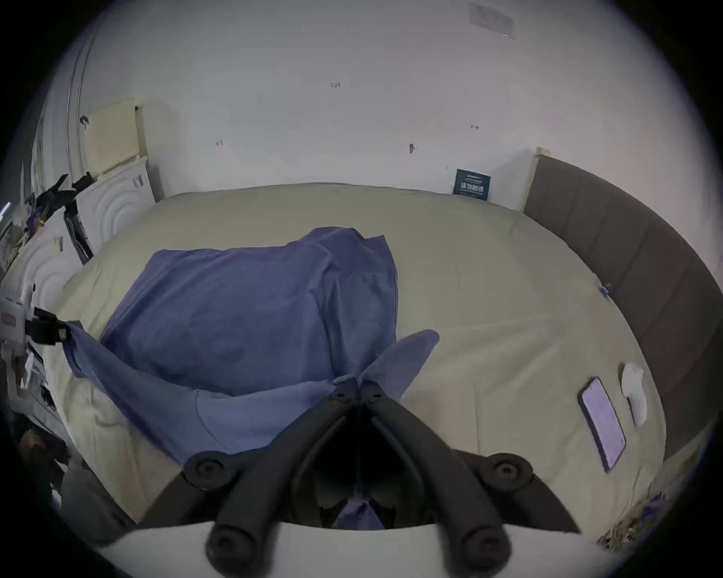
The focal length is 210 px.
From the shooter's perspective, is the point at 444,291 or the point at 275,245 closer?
the point at 444,291

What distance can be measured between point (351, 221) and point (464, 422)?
50.1cm

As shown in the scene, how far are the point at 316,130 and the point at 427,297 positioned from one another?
2.919ft

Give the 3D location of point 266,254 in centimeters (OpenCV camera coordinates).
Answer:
(-18.2, -6.6, 38.0)

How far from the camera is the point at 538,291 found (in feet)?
1.12

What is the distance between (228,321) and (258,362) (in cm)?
8.5

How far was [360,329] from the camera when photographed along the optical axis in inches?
9.83

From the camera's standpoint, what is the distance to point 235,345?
0.773 ft

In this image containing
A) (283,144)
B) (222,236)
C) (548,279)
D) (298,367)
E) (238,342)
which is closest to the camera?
(298,367)

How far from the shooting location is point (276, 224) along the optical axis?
20.79 inches

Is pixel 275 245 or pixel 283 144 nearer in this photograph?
pixel 275 245

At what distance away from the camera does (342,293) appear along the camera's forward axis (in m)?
0.29

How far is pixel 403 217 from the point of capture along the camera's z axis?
0.58 m

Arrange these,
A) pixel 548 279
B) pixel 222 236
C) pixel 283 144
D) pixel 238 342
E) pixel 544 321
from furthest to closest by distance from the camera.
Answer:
pixel 283 144, pixel 222 236, pixel 548 279, pixel 544 321, pixel 238 342

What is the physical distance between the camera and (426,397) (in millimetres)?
214

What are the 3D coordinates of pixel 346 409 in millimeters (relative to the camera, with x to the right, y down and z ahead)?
(-6, 51, 81)

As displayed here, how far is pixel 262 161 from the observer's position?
0.86m

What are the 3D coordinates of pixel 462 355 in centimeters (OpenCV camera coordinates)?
(13.2, 8.6, 25.2)

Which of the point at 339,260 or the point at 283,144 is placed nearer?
the point at 339,260

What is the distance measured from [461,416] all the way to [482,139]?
104.0 centimetres

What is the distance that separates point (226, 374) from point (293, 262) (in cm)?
21.0

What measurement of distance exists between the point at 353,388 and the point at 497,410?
0.21 metres

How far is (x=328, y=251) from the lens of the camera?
355 mm
